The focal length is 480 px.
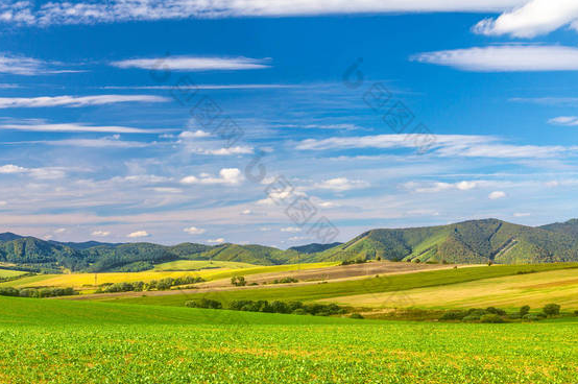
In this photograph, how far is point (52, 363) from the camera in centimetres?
2830

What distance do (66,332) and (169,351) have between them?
18490mm

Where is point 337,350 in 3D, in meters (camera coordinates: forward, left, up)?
(38.89, -3.94, -12.87)

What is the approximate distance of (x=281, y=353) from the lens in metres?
36.4

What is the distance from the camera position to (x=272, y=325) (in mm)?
70300

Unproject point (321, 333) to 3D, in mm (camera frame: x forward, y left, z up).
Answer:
(54751, -3758, -16202)

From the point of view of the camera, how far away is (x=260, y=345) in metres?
40.9

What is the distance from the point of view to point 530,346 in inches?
1725

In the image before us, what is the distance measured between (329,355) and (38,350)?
66.5 ft

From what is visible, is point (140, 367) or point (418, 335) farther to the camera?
point (418, 335)

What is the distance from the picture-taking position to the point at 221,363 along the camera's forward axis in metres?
30.3

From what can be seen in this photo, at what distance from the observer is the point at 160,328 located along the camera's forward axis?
58.0 m

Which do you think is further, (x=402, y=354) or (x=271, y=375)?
(x=402, y=354)

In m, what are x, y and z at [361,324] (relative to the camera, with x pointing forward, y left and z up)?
(77.92, -11.80, -21.53)

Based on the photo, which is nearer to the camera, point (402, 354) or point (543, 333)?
point (402, 354)

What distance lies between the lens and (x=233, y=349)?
38701 millimetres

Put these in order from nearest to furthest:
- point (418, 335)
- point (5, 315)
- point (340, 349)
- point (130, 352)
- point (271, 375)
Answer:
1. point (271, 375)
2. point (130, 352)
3. point (340, 349)
4. point (418, 335)
5. point (5, 315)

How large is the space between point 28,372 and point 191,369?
8636 mm

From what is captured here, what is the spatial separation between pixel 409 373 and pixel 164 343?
65.9 ft

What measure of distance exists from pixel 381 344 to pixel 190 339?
1721 centimetres

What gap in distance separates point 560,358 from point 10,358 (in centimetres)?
3820

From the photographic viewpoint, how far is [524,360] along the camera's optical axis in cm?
3514

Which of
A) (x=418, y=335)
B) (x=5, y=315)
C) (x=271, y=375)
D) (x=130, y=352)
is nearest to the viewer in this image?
(x=271, y=375)
